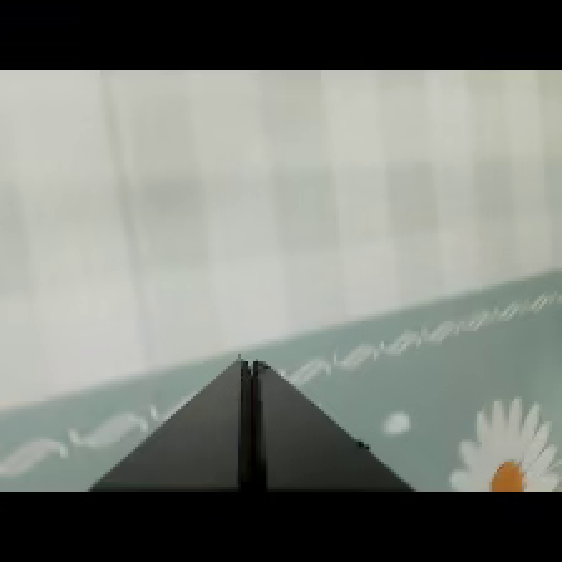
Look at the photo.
The distance between the lens and the spot at pixel column 149, row 189 is 26.3 cm.
Between the spot at pixel column 16, row 209 and the spot at pixel column 186, row 184, the one that comes first in depth is the spot at pixel column 16, row 209.
The camera sees the spot at pixel column 86, row 174 at a depth of 24.8 cm.
For the spot at pixel column 487, row 237 versus the spot at pixel column 196, row 274, closer to the camera is the spot at pixel column 196, row 274.
